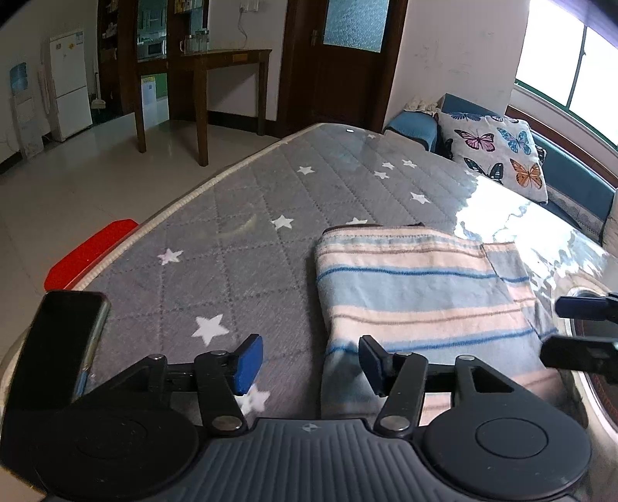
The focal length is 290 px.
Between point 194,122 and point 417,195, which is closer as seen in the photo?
point 417,195

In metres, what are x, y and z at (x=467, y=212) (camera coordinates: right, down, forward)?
(0.217, -0.084, 0.359)

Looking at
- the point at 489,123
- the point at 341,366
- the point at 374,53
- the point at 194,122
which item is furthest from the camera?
the point at 194,122

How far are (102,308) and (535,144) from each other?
202.4 cm

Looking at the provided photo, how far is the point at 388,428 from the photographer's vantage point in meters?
0.058

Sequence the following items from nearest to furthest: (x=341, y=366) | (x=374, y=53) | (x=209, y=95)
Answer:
(x=341, y=366) < (x=374, y=53) < (x=209, y=95)

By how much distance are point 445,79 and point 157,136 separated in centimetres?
237.0

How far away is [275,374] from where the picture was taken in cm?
17.8

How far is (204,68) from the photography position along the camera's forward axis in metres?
1.330

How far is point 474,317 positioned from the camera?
0.191 metres

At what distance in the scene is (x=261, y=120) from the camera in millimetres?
2149

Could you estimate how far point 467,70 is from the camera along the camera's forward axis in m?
1.311

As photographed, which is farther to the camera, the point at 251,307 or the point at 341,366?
the point at 251,307

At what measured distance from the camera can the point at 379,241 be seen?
23.6 centimetres

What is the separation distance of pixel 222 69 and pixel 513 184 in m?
2.344

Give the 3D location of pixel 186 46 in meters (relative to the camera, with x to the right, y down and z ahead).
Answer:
(-0.905, -1.634, 1.481)

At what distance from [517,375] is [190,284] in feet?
0.842

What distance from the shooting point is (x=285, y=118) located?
211.0 centimetres

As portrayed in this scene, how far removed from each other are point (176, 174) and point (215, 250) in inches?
68.93

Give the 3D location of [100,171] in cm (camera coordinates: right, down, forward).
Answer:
(-160.2, -76.4, 168.0)

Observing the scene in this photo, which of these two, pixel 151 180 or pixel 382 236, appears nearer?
pixel 382 236

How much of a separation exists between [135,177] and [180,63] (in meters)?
0.813

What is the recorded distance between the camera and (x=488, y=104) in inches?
54.93
